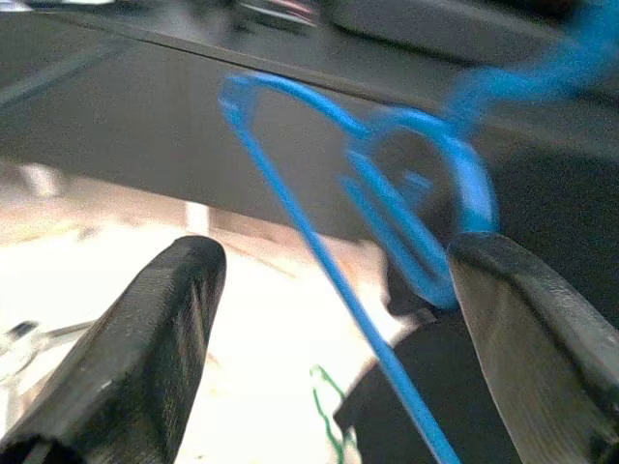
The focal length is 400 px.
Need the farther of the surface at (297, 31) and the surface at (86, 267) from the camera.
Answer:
surface at (86, 267)
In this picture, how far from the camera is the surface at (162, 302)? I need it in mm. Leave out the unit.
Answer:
65
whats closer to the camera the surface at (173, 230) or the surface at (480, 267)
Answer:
surface at (480, 267)
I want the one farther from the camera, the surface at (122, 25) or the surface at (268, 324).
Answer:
surface at (268, 324)
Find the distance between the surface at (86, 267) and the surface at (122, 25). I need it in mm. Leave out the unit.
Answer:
582
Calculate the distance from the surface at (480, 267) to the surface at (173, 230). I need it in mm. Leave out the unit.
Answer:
1004
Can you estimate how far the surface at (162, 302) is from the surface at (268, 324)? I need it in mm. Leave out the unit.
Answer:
867
